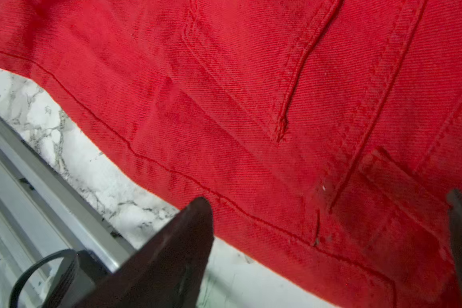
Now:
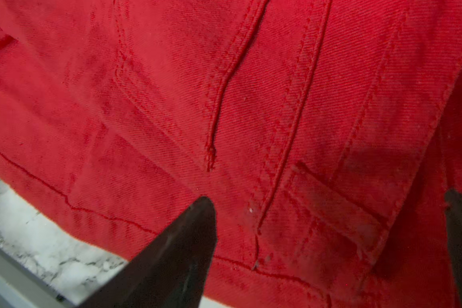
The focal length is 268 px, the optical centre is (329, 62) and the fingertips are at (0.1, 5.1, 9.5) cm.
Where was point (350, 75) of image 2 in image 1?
[448, 65]
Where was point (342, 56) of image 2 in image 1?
[440, 44]
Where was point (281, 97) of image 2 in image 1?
[365, 77]
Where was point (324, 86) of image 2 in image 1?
[415, 73]
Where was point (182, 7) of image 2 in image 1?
out of view
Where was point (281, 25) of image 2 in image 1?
[370, 3]
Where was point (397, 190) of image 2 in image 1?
out of view
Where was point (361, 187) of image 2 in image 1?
[449, 185]
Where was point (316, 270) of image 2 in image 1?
[394, 261]
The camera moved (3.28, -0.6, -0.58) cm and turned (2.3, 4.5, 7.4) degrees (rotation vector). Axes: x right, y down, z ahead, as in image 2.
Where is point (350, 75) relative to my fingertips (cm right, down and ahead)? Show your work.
Match in image 1: (448, 65)
Lens distortion: small
Corrected for the turn = (448, 65) rotated by (-2.3, -4.5, -7.4) degrees = (424, 62)
Parallax in x = 424 - 350 = 74 px
Pixels from centre = 424 - 329 = 95 px
Depth = (focal length * move right - pixels from centre * move ahead) / parallax = (268 * 3.28 - 95 * (-0.58)) / 74 = (879.04 - (-55.1)) / 74 = 934.14 / 74 = 12.6 cm
Right of the camera = (x - centre x) * depth / focal length = (350 - 329) * 12.6 / 268 = 1.0 cm
Down from the camera = (y - centre y) * depth / focal length = (75 - 62) * 12.6 / 268 = 0.6 cm
From the fingertips = (right, down, depth) - fingertips = (1.0, 0.6, 12.6) - (0.1, 5.1, 9.5) = (0.9, -4.5, 3.1) cm
Between the fingers? no
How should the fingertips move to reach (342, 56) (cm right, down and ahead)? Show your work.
Match in image 1: (440, 44)
Lens distortion: small
Corrected for the turn = (440, 44) rotated by (-2.3, -4.5, -7.4) degrees = (413, 43)
Parallax in x = 413 - 342 = 71 px
Pixels from centre = 413 - 329 = 84 px
Depth = (focal length * move right - pixels from centre * move ahead) / parallax = (268 * 3.28 - 84 * (-0.58)) / 71 = (879.04 - (-48.72)) / 71 = 927.76 / 71 = 13.1 cm
Right of the camera = (x - centre x) * depth / focal length = (342 - 329) * 13.1 / 268 = 0.6 cm
Down from the camera = (y - centre y) * depth / focal length = (56 - 62) * 13.1 / 268 = -0.3 cm
From the fingertips = (right, down, depth) - fingertips = (0.6, -0.3, 13.1) - (0.1, 5.1, 9.5) = (0.5, -5.4, 3.6) cm
Between the fingers? no
